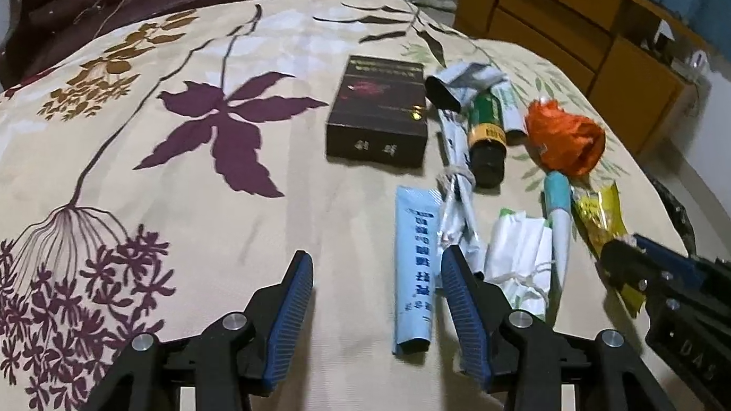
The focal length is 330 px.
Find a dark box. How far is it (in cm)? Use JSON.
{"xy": [378, 121], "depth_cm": 17.3}
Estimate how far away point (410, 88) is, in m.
0.198
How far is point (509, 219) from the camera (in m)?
0.139
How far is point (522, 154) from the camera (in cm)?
20.3
